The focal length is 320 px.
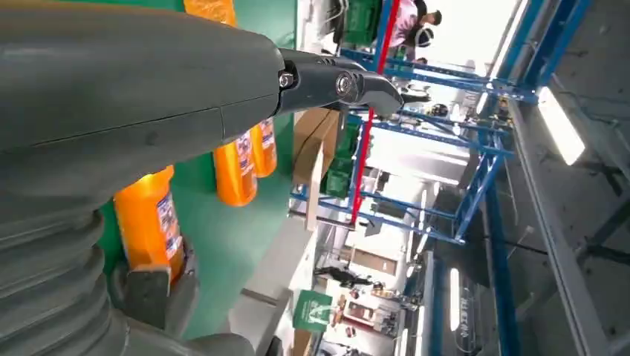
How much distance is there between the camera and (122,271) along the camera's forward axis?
43.6cm

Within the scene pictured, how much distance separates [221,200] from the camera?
66.2cm

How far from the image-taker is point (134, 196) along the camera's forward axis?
0.370 meters
